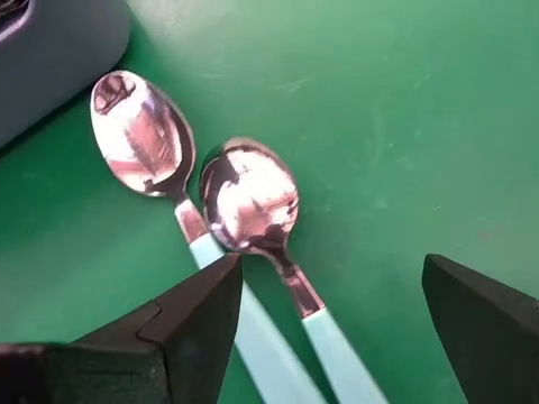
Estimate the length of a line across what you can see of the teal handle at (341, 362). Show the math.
Real size ≈ 1.2 cm
Endpoints: (326, 373), (356, 353)
Apparent size = √((356 - 326)² + (373 - 353)²) = 36 px
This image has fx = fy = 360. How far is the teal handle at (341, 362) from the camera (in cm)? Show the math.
Distance from the camera = focal length · real size / apparent size = 360 · 1.2 / 36 = 12.0 cm
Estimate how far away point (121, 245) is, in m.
0.155
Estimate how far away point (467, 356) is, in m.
0.083
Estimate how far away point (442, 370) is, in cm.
13.2
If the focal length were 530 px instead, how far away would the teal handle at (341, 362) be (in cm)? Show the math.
Distance from the camera = focal length · real size / apparent size = 530 · 1.2 / 36 = 17.7 cm
